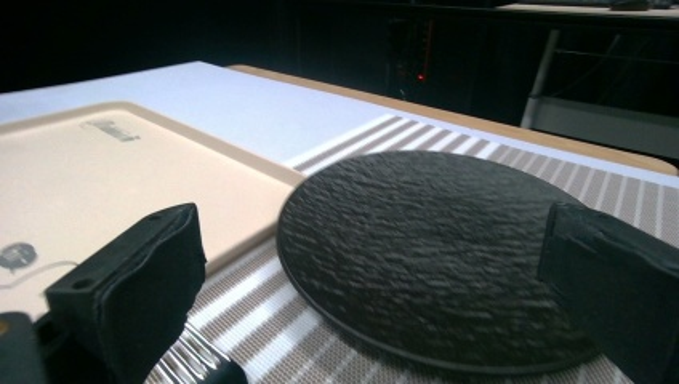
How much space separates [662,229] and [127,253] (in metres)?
0.345

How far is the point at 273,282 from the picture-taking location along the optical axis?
0.689 feet

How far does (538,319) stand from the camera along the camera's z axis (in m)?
0.169

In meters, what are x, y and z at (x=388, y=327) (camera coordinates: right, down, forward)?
(0.023, 0.063, 0.162)

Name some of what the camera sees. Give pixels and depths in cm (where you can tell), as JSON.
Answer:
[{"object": "beige tray", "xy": [120, 175], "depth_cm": 31.5}, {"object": "striped mat", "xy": [495, 157]}]

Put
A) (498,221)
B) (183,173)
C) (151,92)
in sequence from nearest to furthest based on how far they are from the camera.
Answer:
1. (498,221)
2. (183,173)
3. (151,92)

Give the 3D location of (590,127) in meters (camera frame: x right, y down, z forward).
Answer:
(1.040, -0.267, 1.431)

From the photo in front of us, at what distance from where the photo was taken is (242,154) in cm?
33.5

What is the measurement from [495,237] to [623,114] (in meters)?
1.530

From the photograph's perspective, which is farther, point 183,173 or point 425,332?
point 183,173

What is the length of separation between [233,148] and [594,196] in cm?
33.3

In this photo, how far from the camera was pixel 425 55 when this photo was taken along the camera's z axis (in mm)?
1707

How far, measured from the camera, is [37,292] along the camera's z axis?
0.650ft

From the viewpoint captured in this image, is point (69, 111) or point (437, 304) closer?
point (437, 304)

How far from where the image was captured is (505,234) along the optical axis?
0.232 metres

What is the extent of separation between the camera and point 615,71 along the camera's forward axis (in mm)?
1445

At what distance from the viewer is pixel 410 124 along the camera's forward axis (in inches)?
17.32

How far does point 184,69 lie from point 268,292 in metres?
0.608
